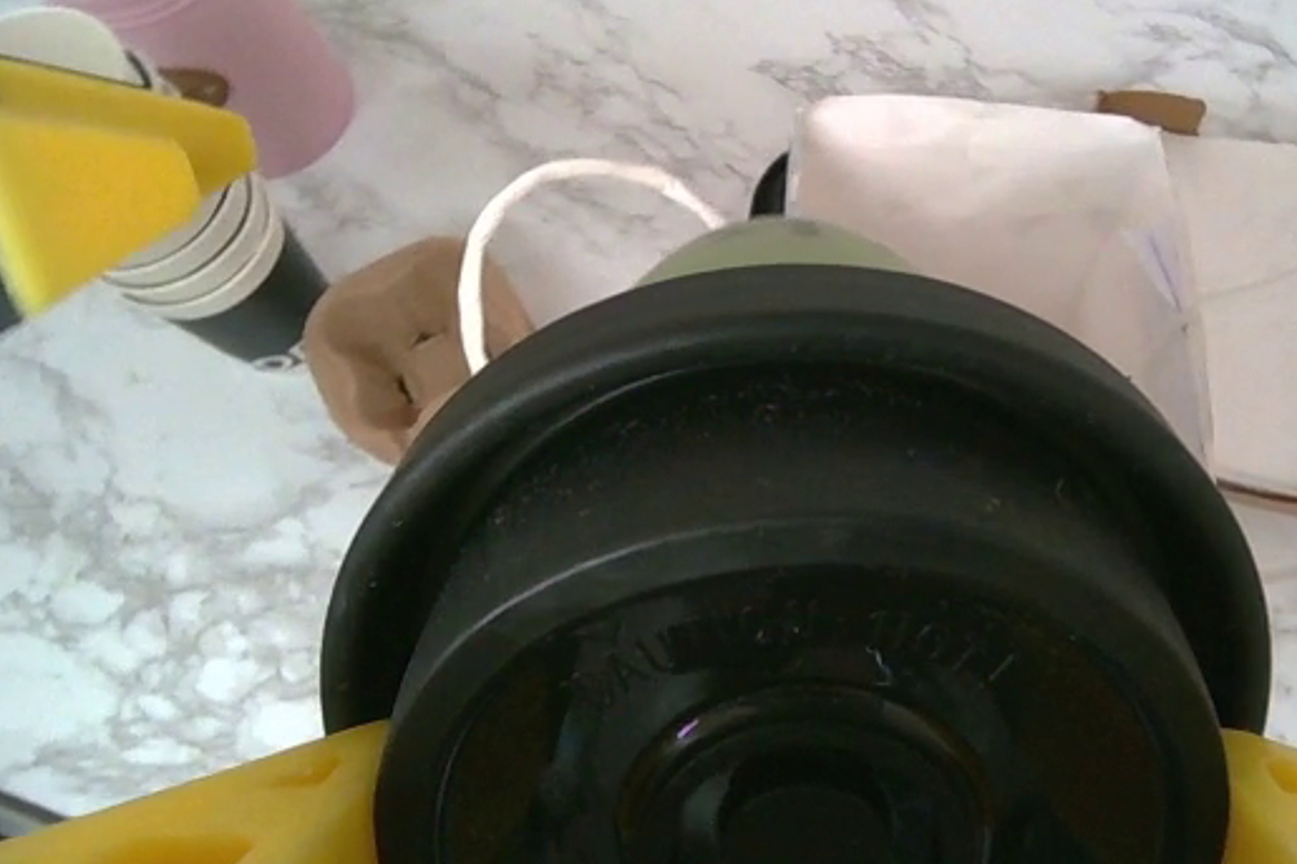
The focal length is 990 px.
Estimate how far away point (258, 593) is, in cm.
52.5
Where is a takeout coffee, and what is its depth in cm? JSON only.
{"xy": [797, 646], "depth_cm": 7.4}
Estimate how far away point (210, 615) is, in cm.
52.2
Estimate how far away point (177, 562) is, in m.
0.533
